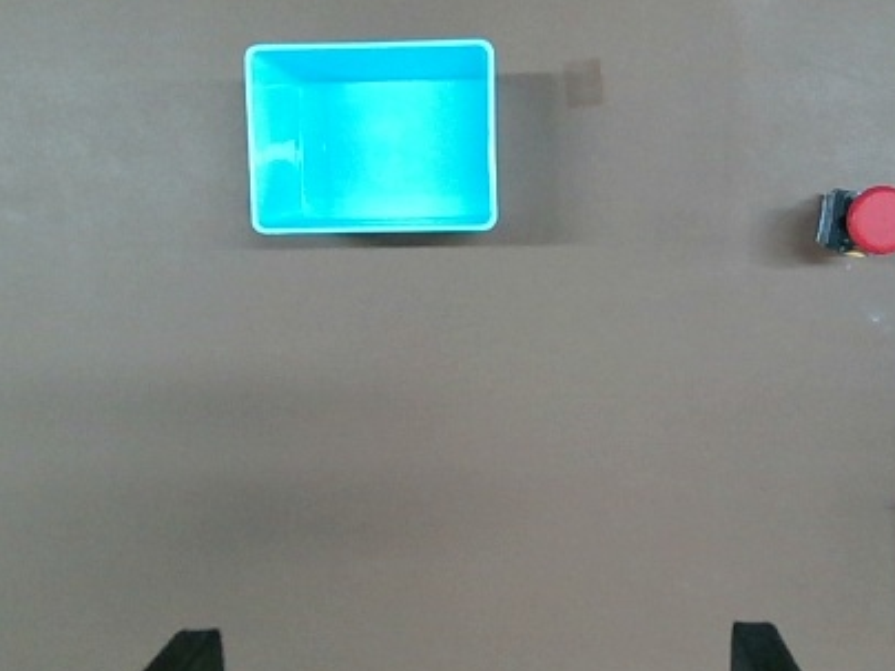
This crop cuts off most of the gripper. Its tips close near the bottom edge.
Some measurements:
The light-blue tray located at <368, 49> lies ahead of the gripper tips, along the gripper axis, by 35 cm.
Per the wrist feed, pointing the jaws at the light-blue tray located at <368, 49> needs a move up.
